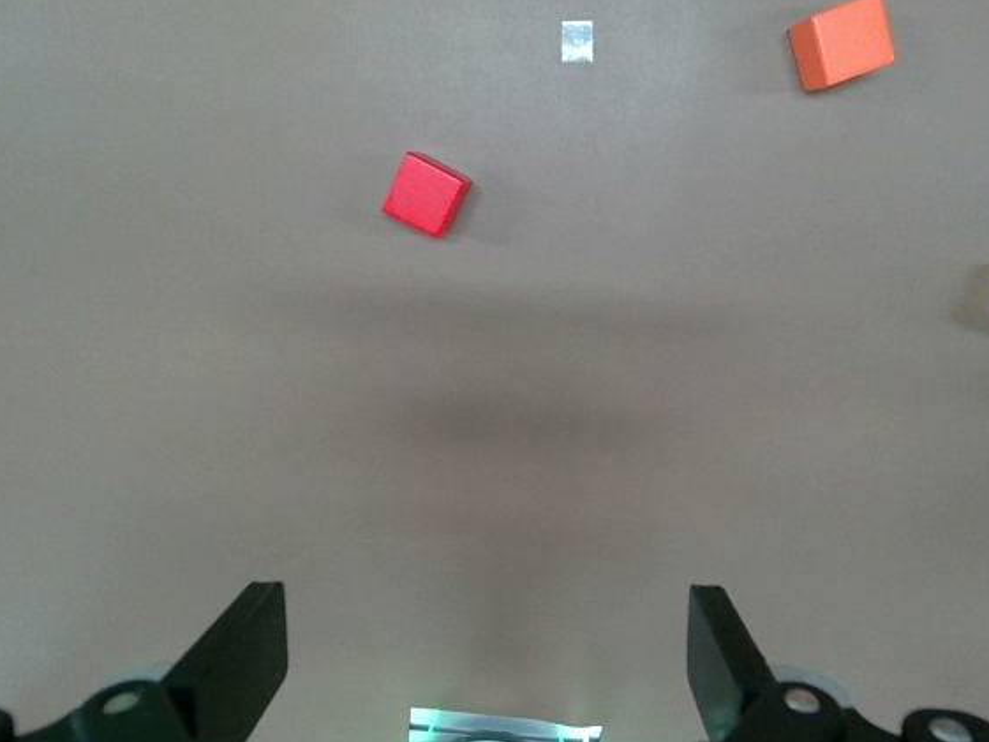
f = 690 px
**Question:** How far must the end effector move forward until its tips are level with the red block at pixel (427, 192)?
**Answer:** Around 361 millimetres to go.

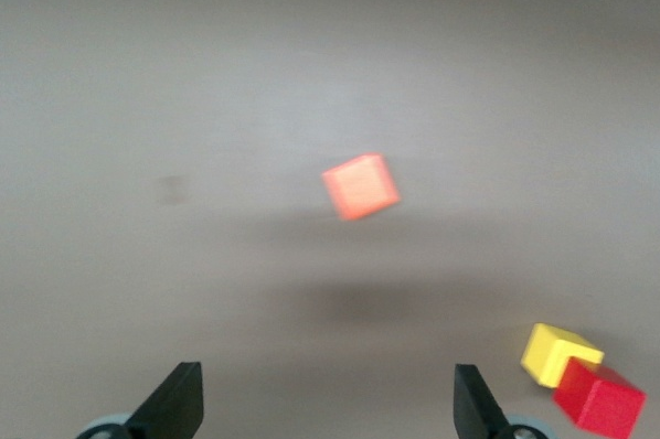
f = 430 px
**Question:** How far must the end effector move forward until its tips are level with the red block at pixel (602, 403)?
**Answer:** Around 199 millimetres to go.

